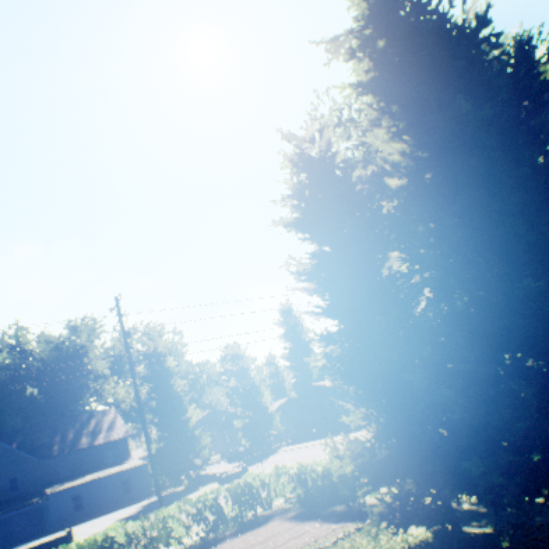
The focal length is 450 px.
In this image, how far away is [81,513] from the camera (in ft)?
139

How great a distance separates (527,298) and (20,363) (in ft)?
241

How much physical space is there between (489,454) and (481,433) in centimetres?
121

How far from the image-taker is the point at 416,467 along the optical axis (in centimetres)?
1221

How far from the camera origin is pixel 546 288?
29.0ft

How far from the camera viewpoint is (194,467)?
4479 centimetres

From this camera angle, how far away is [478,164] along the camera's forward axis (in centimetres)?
947

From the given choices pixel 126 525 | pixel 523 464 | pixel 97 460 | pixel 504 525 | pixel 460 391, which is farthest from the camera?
pixel 97 460

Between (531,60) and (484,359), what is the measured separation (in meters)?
5.92

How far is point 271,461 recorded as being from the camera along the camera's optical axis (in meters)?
44.8

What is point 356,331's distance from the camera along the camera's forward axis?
41.0 feet

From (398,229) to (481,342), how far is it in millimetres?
3253

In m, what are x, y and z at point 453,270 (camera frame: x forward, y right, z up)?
(9.21, 3.49, 0.08)

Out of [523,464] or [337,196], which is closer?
[523,464]

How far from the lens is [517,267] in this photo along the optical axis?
29.1ft

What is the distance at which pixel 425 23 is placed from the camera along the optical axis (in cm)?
1045

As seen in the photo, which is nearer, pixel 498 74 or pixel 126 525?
pixel 498 74

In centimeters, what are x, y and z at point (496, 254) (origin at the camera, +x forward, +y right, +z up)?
(969, 453, 40)

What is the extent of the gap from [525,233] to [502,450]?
3.87 meters

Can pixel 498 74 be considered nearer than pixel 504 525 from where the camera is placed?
Yes

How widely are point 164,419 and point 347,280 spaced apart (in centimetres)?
3772

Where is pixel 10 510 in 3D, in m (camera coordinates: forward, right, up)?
(39.36, -24.69, -21.97)

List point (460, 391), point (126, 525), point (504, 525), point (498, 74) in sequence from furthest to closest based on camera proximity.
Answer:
point (126, 525) > point (504, 525) > point (498, 74) > point (460, 391)
